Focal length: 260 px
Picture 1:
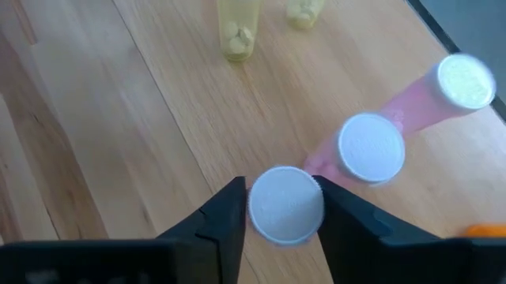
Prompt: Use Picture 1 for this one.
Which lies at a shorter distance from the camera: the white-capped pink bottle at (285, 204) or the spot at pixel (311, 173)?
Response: the white-capped pink bottle at (285, 204)

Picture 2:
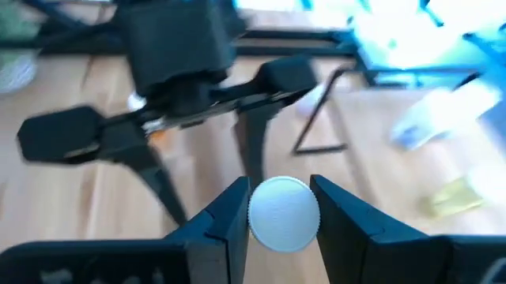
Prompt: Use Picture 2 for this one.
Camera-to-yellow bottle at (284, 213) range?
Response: 0.088 metres

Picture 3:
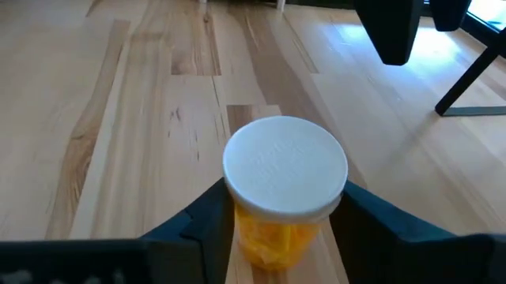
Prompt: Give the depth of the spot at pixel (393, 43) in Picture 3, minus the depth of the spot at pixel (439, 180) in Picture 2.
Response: -0.136 metres

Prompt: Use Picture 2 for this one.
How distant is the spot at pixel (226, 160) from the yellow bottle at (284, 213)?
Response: 0.310 metres

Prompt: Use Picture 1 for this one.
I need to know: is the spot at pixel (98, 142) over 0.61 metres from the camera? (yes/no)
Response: no

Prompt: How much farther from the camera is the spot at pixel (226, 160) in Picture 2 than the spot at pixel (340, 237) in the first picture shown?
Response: 0.316 metres

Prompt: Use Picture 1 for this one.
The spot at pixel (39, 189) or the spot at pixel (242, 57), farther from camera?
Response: the spot at pixel (39, 189)

